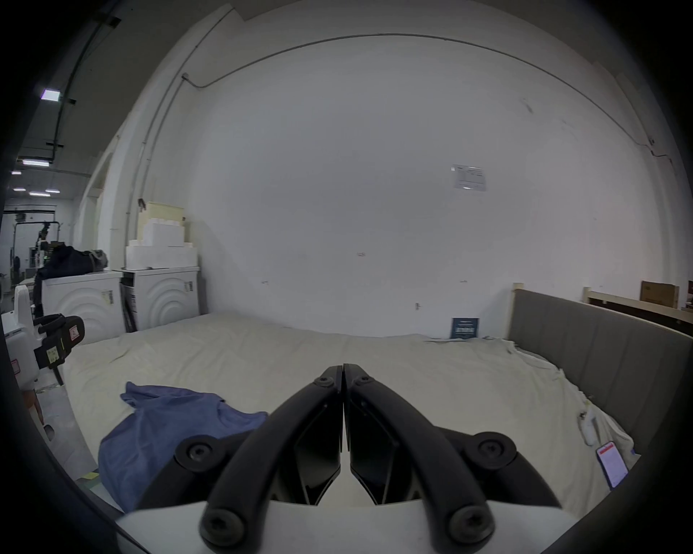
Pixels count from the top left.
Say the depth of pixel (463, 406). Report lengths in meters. That's 0.458 m.
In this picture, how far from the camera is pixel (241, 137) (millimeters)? About 1276 mm from the camera.
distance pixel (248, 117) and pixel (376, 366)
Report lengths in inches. Just about 79.1 in.
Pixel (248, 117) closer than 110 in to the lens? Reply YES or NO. YES
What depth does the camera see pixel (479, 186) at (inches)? Maybe 39.4 in.
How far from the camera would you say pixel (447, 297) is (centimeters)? Estimated at 108.9 cm.
